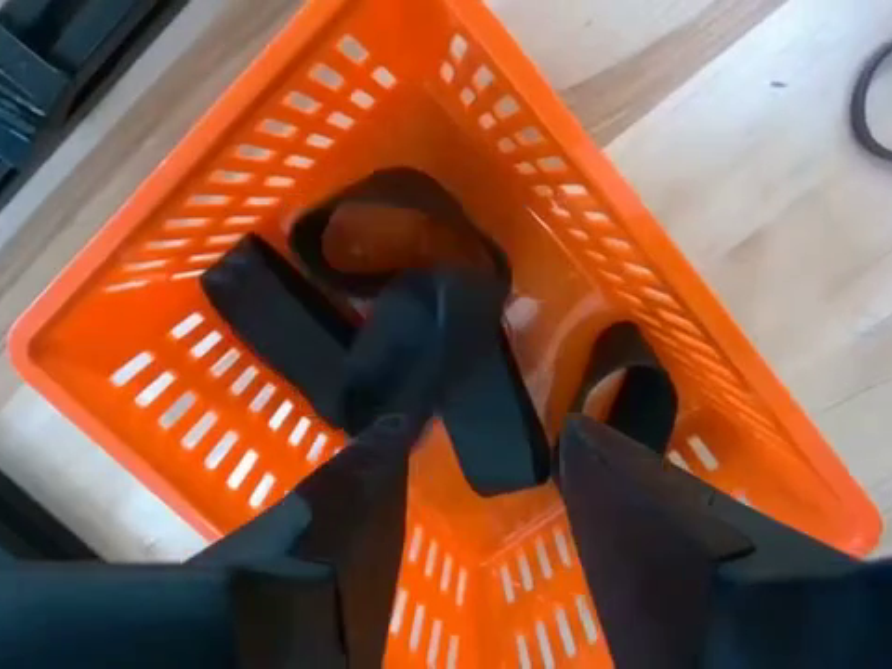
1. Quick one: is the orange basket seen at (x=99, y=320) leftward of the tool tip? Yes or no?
Yes.
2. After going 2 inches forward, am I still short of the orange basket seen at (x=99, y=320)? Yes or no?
No.
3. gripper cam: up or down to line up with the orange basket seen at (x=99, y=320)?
Up.
